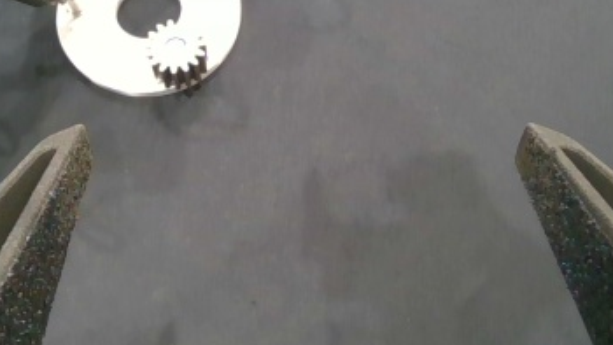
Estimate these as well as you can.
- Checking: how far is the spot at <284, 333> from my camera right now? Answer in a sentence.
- From where the picture was taken, the spot at <284, 333> is about 36 cm away.
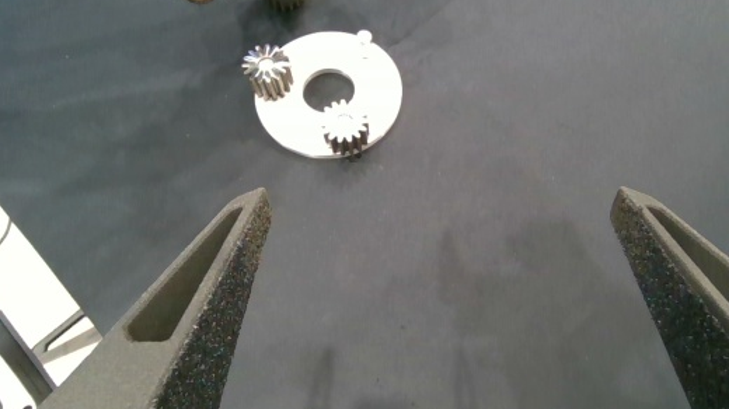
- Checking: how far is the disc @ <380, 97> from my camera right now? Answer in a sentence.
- From where the picture was taken, the disc @ <380, 97> is about 43 cm away.
